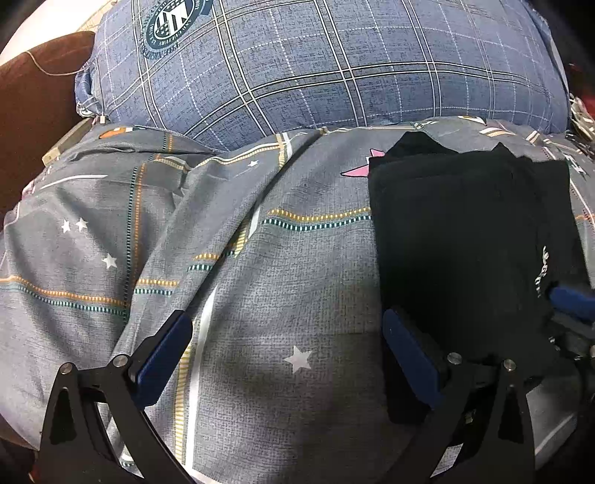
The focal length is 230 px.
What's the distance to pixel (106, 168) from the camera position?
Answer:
22.5 cm.
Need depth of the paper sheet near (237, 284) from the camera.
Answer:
Not in this picture.
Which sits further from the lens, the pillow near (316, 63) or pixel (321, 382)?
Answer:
The pillow near (316, 63).
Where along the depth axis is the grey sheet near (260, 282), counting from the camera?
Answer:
15.8 cm.
